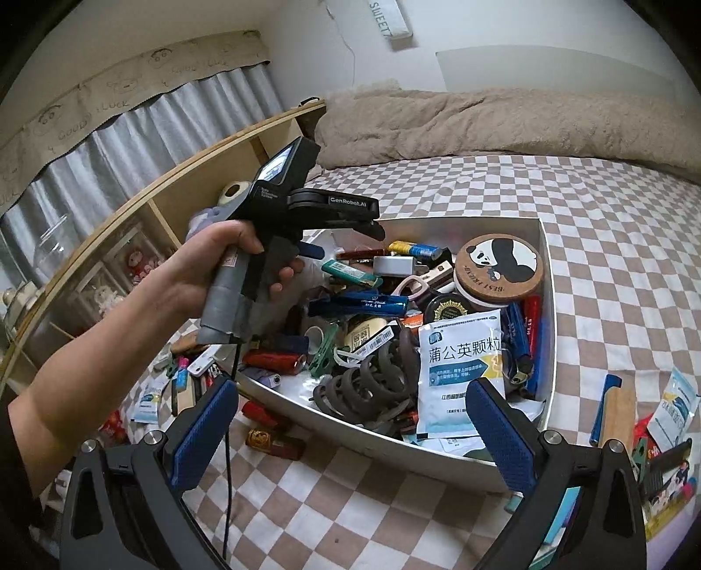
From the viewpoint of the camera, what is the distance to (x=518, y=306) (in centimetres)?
20.7

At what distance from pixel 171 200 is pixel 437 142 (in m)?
0.974

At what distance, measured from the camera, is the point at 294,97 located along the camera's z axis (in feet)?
3.741

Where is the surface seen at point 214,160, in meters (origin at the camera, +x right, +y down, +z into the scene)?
(-0.574, -0.579, 0.899)

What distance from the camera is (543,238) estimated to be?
0.217 meters

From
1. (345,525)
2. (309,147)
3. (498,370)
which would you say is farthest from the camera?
(309,147)

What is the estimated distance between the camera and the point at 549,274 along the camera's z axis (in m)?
0.187

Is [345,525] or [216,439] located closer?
[216,439]

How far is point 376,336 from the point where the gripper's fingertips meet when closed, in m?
0.100

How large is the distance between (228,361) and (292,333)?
8.1 centimetres

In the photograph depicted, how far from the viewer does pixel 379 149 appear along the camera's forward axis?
0.869 metres

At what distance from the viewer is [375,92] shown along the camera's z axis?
846 mm

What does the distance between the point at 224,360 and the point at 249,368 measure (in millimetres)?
28

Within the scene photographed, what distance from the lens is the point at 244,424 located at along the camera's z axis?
30.7 cm

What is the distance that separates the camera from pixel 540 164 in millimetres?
557

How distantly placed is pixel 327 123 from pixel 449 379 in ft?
3.666

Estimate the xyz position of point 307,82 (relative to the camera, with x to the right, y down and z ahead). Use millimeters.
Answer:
(-234, -1129, 1044)

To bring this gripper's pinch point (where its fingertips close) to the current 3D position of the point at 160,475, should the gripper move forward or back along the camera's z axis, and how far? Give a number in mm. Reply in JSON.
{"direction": "back", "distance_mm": 81}

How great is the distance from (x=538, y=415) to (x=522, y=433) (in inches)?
3.46

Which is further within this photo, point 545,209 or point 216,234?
point 545,209

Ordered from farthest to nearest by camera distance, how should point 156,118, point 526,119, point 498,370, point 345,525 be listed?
point 156,118 → point 526,119 → point 345,525 → point 498,370

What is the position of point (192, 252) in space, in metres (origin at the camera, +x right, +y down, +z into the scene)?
(-0.127, -0.038, 0.185)

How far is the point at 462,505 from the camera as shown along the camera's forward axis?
168 mm

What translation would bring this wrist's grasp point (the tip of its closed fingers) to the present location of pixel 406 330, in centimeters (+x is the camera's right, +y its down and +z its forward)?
(3.4, -1.7, 4.8)

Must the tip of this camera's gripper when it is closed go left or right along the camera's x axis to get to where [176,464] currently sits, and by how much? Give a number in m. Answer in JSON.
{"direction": "left", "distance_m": 0.054}

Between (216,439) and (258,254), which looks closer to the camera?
(216,439)

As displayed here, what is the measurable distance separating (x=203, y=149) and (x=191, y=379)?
3.323 feet
